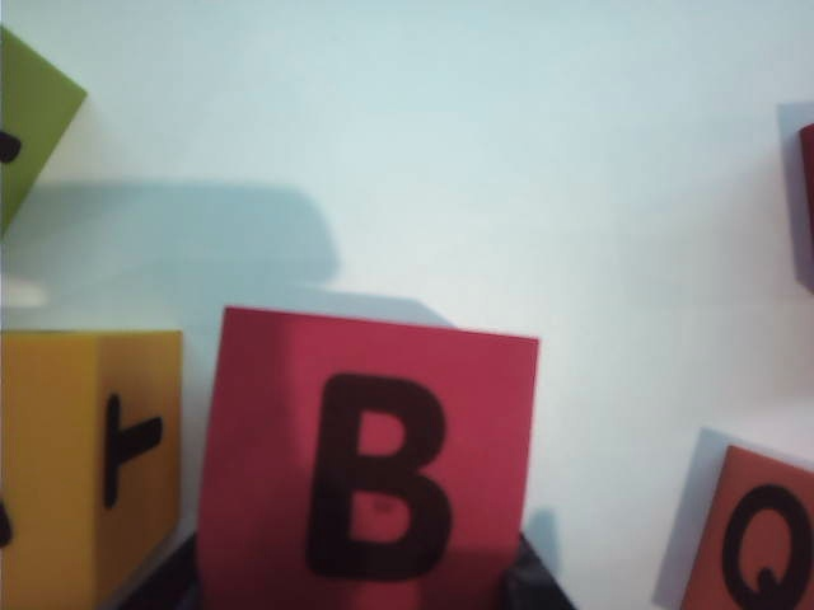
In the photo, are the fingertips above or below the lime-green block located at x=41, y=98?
In the photo, the fingertips are below the lime-green block located at x=41, y=98.

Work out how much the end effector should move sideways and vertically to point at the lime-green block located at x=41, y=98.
It needs 8.0 cm to the left and 5.6 cm up.

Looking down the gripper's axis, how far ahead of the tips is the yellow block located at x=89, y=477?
1.0 cm more.

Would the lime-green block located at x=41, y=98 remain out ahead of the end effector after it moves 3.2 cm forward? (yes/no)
Yes.

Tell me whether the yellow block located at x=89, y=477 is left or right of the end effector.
Confirmed: left.

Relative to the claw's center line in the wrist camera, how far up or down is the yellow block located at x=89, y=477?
A correction of 0.3 cm up.

